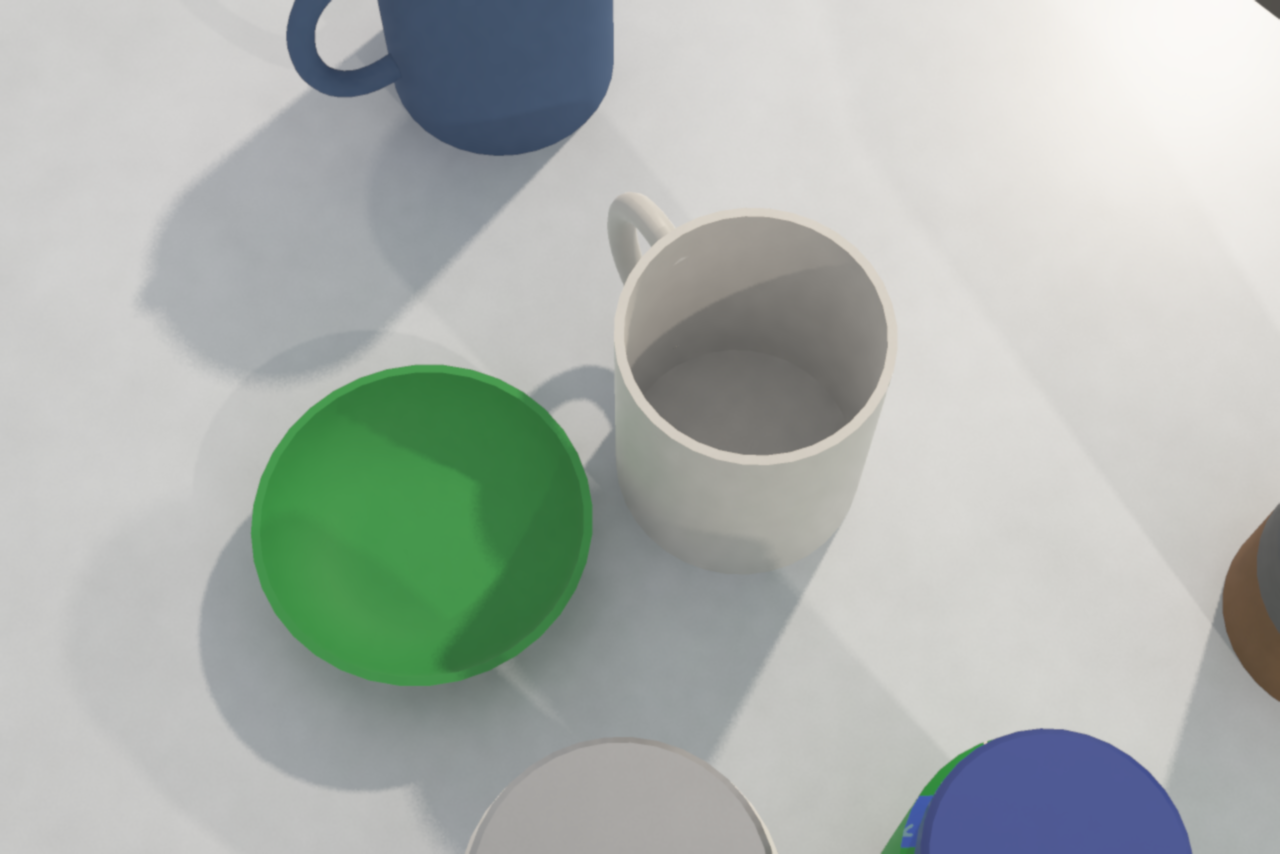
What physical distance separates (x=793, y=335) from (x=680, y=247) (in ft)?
0.265

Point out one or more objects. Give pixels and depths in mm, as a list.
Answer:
- bowl (421, 525): 672 mm

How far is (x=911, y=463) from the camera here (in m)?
0.686

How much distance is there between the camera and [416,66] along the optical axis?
0.694 m

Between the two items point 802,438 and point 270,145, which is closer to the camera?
point 802,438

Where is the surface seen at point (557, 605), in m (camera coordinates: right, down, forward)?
(-0.027, 0.058, 0.636)

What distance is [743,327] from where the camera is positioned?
26.79 inches

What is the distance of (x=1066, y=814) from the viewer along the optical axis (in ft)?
1.615

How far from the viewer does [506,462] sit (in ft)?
2.221

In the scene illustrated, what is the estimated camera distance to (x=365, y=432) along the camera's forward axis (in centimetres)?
67.6

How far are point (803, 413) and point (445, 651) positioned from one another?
0.151 metres

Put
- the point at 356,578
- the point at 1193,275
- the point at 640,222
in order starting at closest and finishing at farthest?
the point at 640,222, the point at 356,578, the point at 1193,275

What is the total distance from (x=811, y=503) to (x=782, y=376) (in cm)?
8.7

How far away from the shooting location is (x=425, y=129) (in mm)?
735

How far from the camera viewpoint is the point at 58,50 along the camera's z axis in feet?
2.458

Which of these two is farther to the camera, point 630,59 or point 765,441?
point 630,59

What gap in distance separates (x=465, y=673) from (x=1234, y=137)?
1.169 feet

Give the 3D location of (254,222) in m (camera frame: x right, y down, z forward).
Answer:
(-0.143, -0.076, 0.721)
